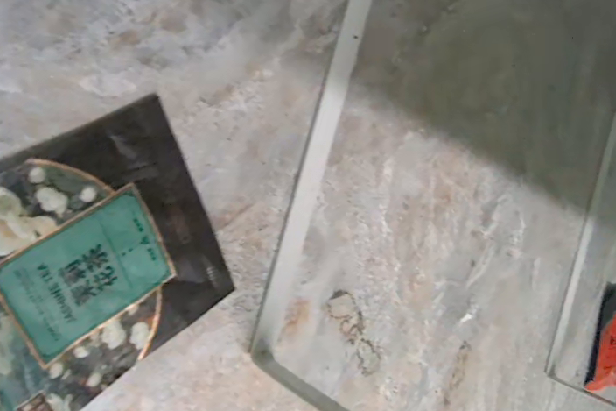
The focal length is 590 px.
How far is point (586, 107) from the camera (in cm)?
43.2
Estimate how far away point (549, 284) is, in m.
0.436
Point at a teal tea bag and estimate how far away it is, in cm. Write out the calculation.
Position in the image: (48, 270)
Endpoints: (2, 160), (148, 352)
Apparent span = sqrt((148 - 2)**2 + (352 - 160)**2) = 241 px
True span ~ 7.9 cm
Depth = focal length * true span / apparent span = 590 * 7.9 / 241 = 19.3 cm
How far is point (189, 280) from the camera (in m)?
0.222
